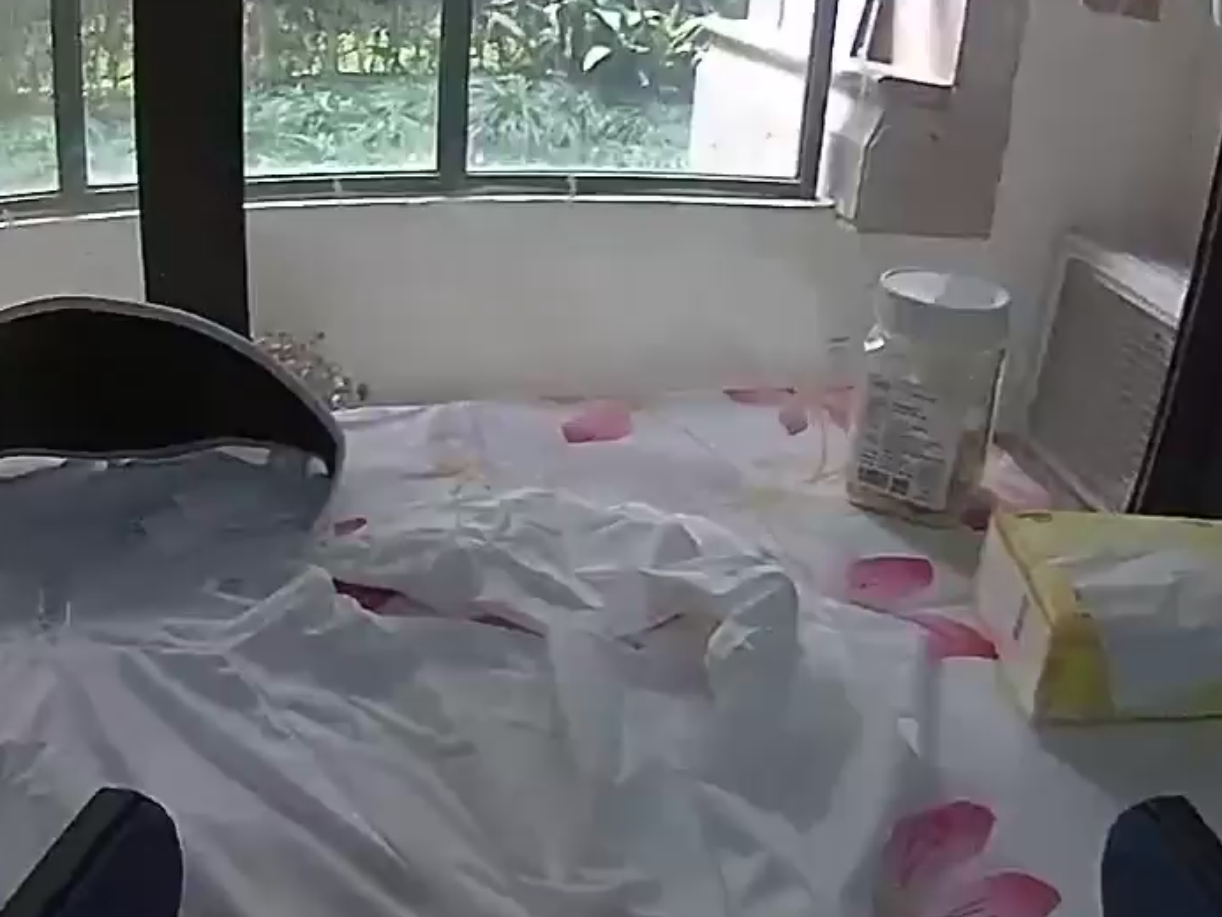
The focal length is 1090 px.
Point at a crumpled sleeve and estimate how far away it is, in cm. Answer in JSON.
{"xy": [704, 616], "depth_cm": 44.6}
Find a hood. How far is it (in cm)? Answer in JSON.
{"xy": [67, 404], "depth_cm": 49.0}
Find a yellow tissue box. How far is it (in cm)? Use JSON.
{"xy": [1145, 605], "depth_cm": 37.2}
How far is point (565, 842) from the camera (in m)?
0.322
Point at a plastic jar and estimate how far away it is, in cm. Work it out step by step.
Pixel: (926, 388)
Endpoints: (864, 381), (996, 407)
Apparent span = √((996 − 864)² + (407 − 381)²) = 135 px
Actual span ≈ 6.6 cm
Depth = focal length × actual span ÷ apparent span = 1090 × 6.6 ÷ 135 = 53.3 cm
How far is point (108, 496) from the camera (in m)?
0.489
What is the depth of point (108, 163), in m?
1.844
